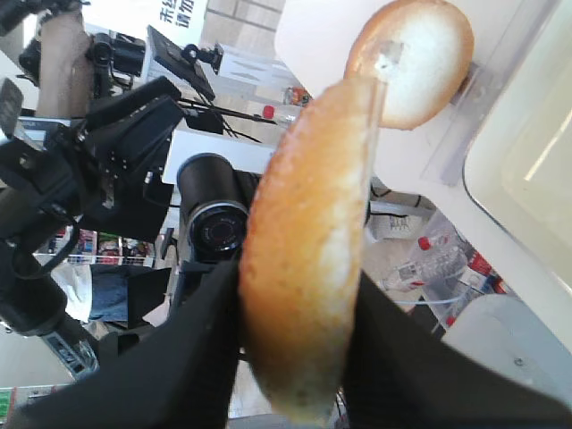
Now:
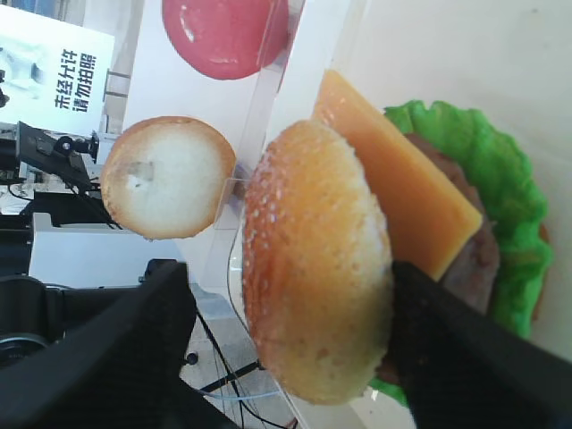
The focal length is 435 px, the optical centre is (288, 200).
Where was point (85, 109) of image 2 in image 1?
[186, 25]
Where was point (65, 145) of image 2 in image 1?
[192, 53]
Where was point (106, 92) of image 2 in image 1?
[208, 9]
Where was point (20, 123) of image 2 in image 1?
[150, 28]
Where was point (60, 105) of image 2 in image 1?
[164, 19]
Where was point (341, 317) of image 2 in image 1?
out of view
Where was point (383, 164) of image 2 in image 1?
out of view
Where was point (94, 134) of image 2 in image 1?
[217, 45]
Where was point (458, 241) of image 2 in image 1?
out of view
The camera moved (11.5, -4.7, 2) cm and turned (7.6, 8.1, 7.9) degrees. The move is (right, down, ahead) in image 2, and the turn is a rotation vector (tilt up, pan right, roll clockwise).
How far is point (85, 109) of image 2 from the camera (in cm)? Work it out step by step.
Same point in image 1: (186, 25)
Lens distortion: small
Corrected for the turn = (186, 25) rotated by (-7.6, -8.1, -7.9) degrees = (105, 102)
Shift in x = 105 − 85 = 20 px
Pixels from centre = 105 − 288 = -183 px
Depth = (focal length × move right − pixels from centre × move ahead) ÷ shift = (435 × 11.5 − (-183) × 2) ÷ 20 = (5002.5 − (-366)) ÷ 20 = 5368.5 ÷ 20 = 268.4 cm
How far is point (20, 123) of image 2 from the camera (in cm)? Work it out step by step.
Same point in image 1: (150, 28)
Lens distortion: small
Corrected for the turn = (150, 28) rotated by (-7.6, -8.1, -7.9) degrees = (67, 108)
Shift in x = 67 − 20 = 47 px
Pixels from centre = 67 − 288 = -221 px
Depth = (focal length × move right − pixels from centre × move ahead) ÷ shift = (435 × 11.5 − (-221) × 2) ÷ 47 = (5002.5 − (-442)) ÷ 47 = 5444.5 ÷ 47 = 115.8 cm
